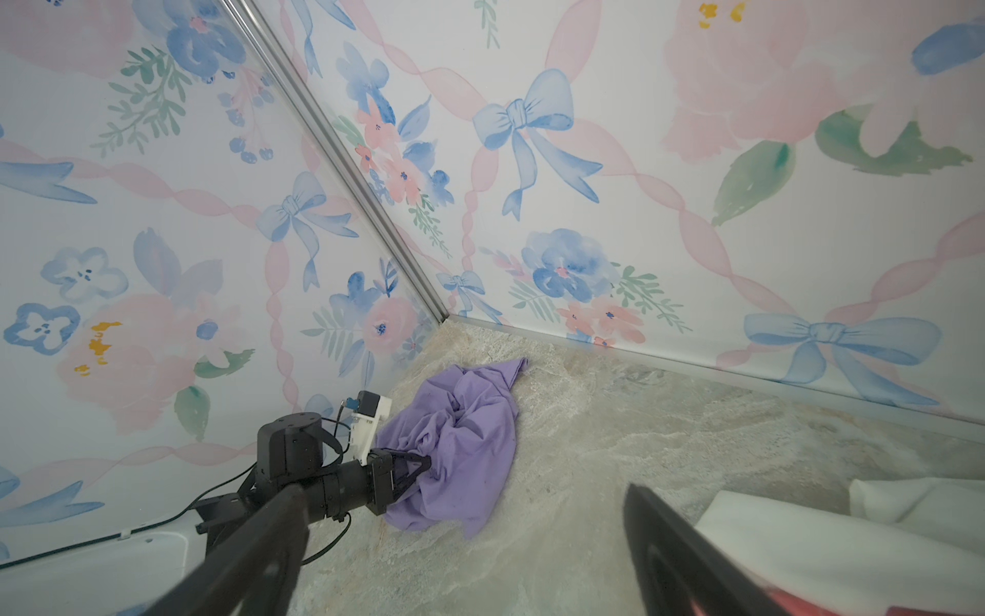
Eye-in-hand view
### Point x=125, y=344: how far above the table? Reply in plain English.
It's 0.381 m up.

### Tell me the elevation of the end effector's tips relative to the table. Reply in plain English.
I'd estimate 0.385 m.

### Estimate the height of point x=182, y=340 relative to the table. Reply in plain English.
It's 0.335 m up.

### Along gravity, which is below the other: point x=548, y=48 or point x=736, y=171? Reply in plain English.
It's point x=736, y=171.

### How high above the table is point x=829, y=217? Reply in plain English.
It's 0.211 m up.

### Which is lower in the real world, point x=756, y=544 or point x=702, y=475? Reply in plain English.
It's point x=702, y=475.

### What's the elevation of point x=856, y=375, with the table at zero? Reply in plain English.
It's 0.017 m up.

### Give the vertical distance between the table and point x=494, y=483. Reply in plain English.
Its height is 0.015 m.

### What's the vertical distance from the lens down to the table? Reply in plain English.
The camera is at 0.473 m.

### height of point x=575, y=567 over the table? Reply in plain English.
It's 0.000 m up.

